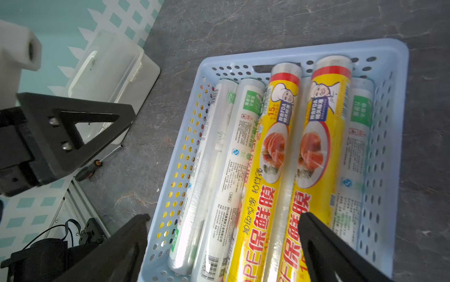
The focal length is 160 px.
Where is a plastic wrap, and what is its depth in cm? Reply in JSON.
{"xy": [181, 255], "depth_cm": 24.1}
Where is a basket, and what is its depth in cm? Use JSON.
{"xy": [378, 57], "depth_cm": 16.7}
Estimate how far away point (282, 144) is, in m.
0.191
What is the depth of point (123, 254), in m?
0.079
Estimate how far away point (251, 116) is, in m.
0.253
